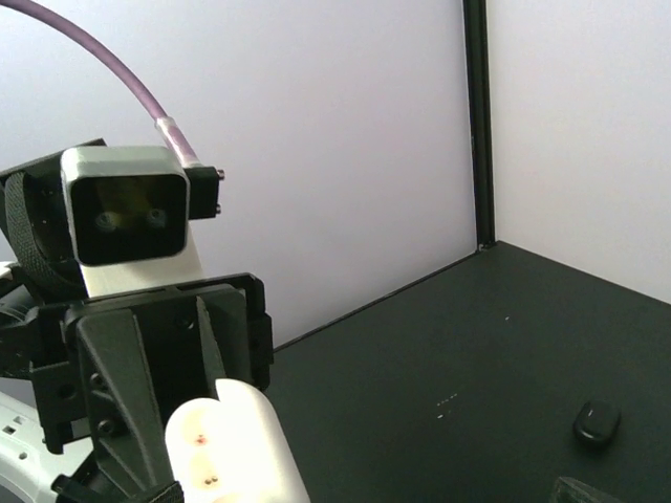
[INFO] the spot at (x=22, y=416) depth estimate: 403 mm
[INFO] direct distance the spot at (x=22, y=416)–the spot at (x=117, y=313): 315 mm
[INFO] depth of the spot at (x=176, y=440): 156 mm
